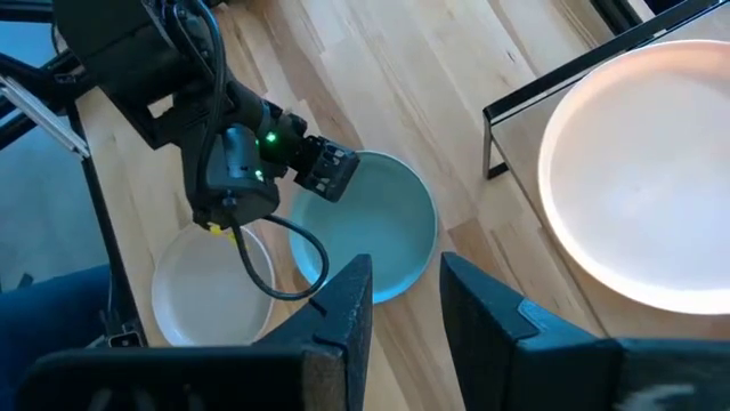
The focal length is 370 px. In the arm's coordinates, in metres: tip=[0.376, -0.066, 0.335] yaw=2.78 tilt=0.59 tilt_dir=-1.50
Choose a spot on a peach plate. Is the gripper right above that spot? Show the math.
Peach plate: at (639, 182)
Where the gripper would land: (461, 270)
Gap right in the picture: about 0.138 m
Gap up in the picture: about 0.065 m
Picture right, in the arm's axes = (cos(yaw), sin(yaw)) = (cos(2.78), sin(2.78)) = (-0.935, 0.354)
Picture up, in the arm's axes = (-sin(yaw), cos(yaw)) = (-0.354, -0.935)
Move = gap right * picture right + gap up * picture up = 0.138 * (-0.935, 0.354) + 0.065 * (-0.354, -0.935) = (-0.152, -0.012) m
New position = tip + move = (0.376, -0.066) + (-0.152, -0.012) = (0.224, -0.078) m
Distance to move = sqrt((-0.152)^2 + (-0.012)^2) = 0.152 m
Lined up (within 0.02 m)? 0.152 >= 0.02, so no
